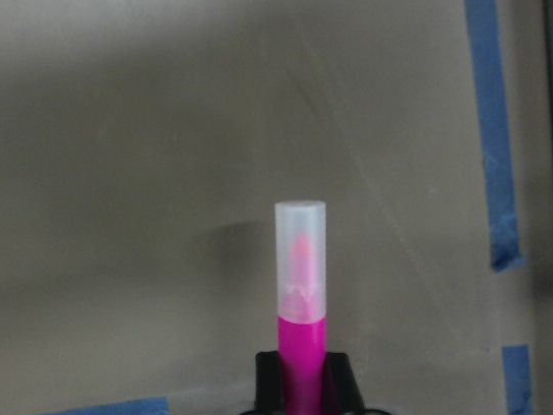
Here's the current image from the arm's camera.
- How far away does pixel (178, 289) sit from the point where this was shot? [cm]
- 17.9 cm
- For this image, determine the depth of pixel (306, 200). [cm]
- 16.5 cm
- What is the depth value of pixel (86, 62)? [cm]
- 16.2 cm
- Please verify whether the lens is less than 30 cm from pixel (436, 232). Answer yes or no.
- yes
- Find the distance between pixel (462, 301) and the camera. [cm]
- 17.9 cm
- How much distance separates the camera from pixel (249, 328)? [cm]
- 18.2 cm
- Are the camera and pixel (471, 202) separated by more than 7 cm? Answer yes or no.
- yes
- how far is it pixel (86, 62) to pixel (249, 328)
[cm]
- 11.3 cm
